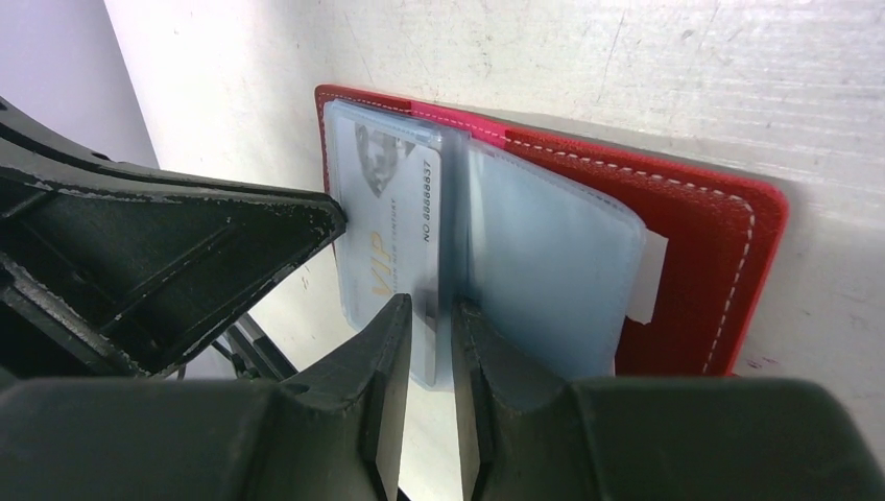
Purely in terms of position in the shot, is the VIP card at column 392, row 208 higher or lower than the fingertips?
higher
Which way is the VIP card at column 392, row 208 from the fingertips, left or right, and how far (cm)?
left: 1.2 centimeters
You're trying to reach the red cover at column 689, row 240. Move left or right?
right
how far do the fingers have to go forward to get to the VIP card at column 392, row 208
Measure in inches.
about 0.8 inches
